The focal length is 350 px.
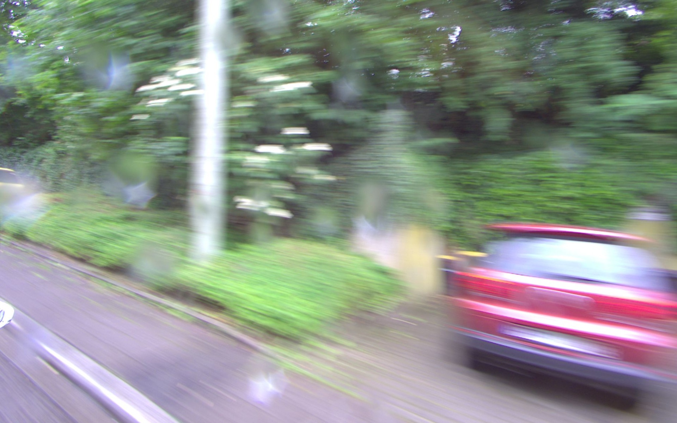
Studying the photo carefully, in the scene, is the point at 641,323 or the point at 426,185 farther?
the point at 426,185

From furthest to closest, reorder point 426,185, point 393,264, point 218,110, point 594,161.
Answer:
1. point 594,161
2. point 426,185
3. point 393,264
4. point 218,110

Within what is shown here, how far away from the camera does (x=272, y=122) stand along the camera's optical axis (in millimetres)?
5494

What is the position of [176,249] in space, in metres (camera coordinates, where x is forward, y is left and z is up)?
(5.06, 2.39, -0.40)

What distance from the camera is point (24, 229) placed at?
675 centimetres

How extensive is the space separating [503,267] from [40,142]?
1935 cm

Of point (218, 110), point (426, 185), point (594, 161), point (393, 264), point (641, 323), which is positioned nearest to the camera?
point (641, 323)

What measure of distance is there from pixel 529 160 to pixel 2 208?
12422 mm

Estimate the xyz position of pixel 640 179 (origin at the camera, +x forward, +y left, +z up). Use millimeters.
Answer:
(7055, -6088, 812)

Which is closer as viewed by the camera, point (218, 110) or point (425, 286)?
point (218, 110)

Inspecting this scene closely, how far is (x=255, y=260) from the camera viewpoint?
15.2 ft

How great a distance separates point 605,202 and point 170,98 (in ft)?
27.6

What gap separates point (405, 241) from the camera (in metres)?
6.30

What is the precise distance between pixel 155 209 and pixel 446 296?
777cm

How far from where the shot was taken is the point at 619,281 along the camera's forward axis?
9.28 ft

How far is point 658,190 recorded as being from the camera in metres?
6.74

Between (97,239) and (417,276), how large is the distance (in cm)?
563

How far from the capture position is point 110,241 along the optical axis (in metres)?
5.51

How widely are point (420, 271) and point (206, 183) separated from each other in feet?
14.9

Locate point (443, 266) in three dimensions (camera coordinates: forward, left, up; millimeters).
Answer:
(9107, -2695, -1147)

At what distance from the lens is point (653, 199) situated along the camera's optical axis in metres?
7.23

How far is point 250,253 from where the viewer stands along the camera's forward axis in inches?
192
